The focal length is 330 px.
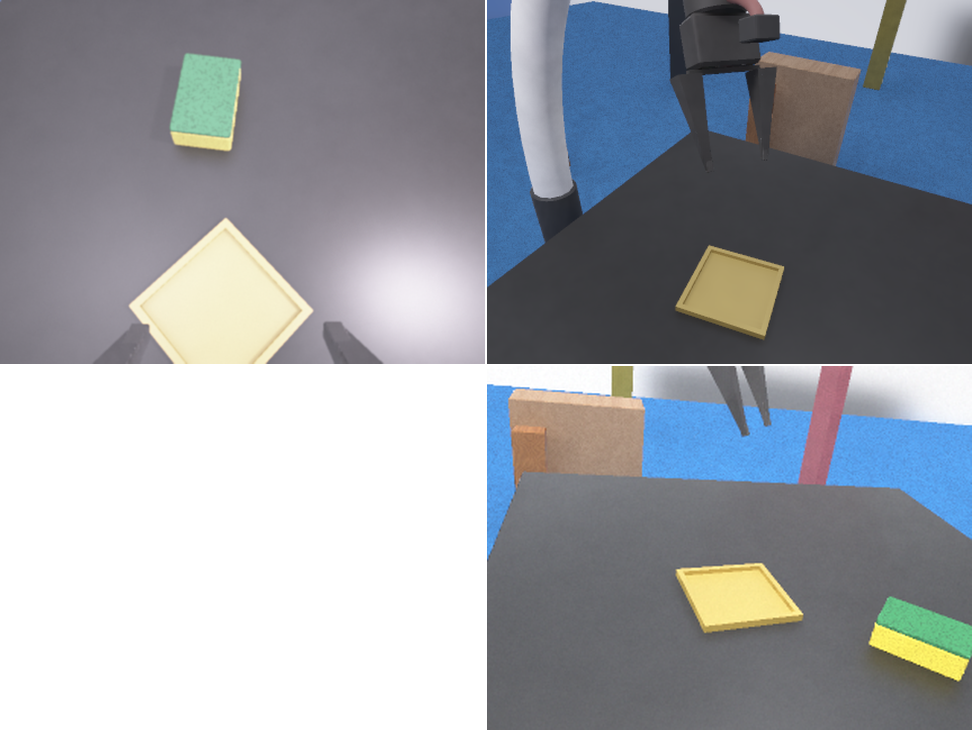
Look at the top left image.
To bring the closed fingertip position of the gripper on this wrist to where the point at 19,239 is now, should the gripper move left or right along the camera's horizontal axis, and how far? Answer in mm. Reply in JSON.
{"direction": "left", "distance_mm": 256}

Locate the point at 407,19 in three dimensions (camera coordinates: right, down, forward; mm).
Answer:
(258, -255, 522)

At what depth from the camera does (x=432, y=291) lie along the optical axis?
0.385 m

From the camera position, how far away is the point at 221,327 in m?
0.358

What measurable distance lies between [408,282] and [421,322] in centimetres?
4.4

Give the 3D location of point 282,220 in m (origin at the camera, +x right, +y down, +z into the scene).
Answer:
(0.049, 0.048, 0.404)

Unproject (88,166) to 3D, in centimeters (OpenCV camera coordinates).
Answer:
(-19.4, -2.0, 41.5)

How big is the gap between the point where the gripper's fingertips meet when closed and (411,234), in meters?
0.339

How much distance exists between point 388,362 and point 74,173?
16.70 inches

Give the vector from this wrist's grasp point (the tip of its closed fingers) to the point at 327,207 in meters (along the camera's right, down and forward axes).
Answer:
(0.109, -0.030, 0.273)

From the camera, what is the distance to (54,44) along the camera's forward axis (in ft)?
1.555

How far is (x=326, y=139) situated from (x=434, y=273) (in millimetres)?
207

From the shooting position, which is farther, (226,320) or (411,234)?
(411,234)

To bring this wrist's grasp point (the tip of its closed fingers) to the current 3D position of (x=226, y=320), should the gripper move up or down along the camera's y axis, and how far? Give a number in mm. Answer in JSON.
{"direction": "down", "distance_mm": 89}

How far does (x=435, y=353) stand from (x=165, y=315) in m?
0.299

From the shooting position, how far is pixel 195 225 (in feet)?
1.303

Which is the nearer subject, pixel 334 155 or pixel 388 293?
pixel 388 293

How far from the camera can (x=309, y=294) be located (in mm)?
377

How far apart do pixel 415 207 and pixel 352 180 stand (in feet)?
0.279

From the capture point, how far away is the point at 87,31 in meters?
0.485

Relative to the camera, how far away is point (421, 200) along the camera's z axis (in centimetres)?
42.2

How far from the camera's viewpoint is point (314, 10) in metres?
0.520

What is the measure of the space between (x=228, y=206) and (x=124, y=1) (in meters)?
0.363

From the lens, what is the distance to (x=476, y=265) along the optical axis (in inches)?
15.65
